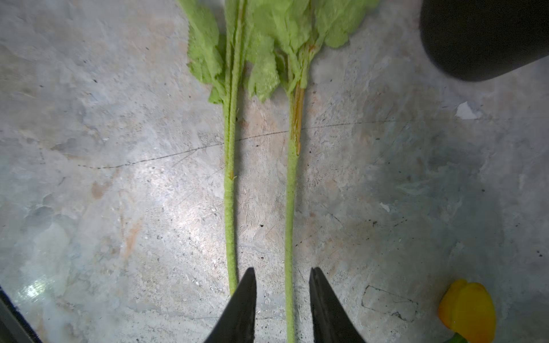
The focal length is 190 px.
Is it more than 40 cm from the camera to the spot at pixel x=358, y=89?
no
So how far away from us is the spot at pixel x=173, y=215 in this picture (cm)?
15.6 cm
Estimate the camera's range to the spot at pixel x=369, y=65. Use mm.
171 mm
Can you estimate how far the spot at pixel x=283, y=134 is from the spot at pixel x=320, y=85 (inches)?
2.0 in
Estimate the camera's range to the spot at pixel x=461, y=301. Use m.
0.161 m
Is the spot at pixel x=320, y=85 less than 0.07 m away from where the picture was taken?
no
